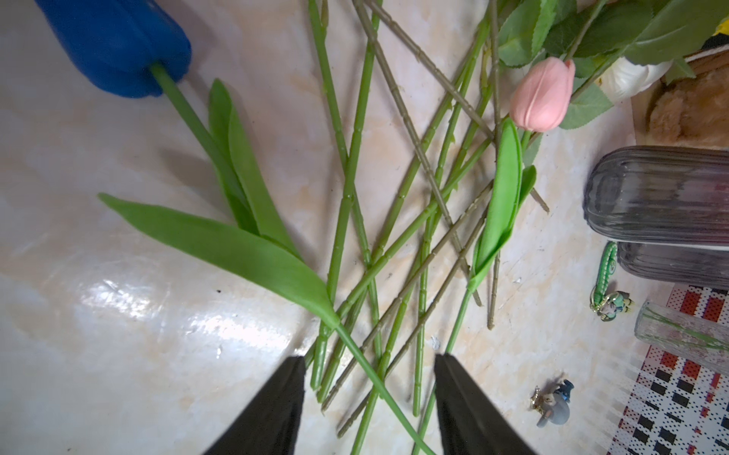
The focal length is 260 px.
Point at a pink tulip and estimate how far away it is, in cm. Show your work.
Location: (540, 100)
Opposite edges: (516, 89), (569, 99)
Apparent size = √((569 - 516)² + (99 - 89)²) = 54 px
Real size ≈ 3.5 cm
Depth = focal length · real size / apparent size = 260 · 3.5 / 54 = 16.9 cm
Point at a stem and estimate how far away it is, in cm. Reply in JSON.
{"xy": [378, 384], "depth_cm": 16.4}
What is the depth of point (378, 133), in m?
0.161
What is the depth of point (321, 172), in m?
0.148
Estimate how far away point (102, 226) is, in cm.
10.6
